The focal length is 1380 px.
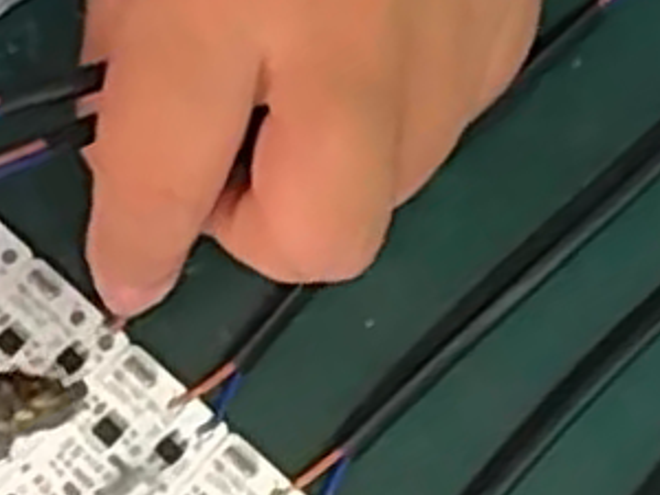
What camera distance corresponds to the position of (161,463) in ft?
0.863

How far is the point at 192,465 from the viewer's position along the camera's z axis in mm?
263

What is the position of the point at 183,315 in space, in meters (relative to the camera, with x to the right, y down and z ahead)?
(-0.028, 0.013, 0.270)

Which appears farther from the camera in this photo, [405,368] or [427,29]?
[405,368]

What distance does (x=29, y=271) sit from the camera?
27.1 centimetres

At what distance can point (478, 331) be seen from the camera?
262mm

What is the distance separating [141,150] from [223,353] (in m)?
0.059

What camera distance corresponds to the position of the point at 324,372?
0.267 meters

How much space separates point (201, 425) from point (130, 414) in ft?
0.044

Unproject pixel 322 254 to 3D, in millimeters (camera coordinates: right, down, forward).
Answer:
(-1, 1, 221)

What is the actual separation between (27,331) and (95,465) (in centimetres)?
2.9

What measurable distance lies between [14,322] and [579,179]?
115 mm

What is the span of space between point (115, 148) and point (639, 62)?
0.116 m

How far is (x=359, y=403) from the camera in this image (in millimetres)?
266

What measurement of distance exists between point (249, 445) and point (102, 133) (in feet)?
0.229

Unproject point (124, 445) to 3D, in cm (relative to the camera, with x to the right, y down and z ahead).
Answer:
(-3.8, 3.7, 26.4)

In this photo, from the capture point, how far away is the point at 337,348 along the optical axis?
26.8 centimetres

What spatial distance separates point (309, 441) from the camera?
264 millimetres

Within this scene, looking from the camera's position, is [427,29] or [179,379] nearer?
[427,29]

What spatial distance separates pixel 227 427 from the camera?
0.265m
